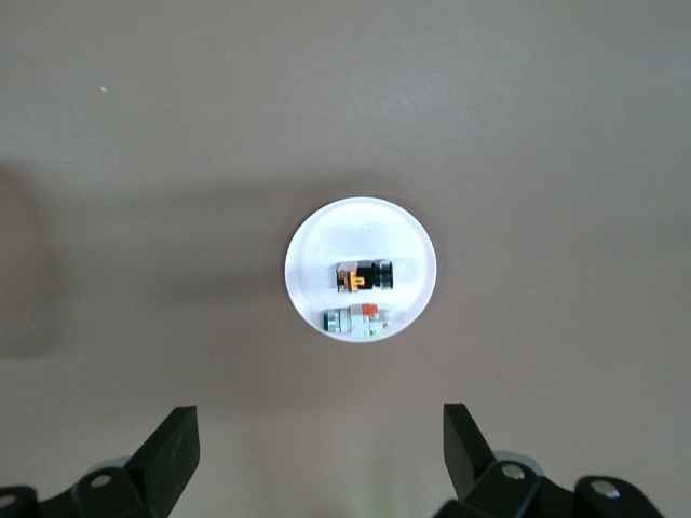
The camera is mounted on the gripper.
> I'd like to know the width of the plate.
18.4 cm
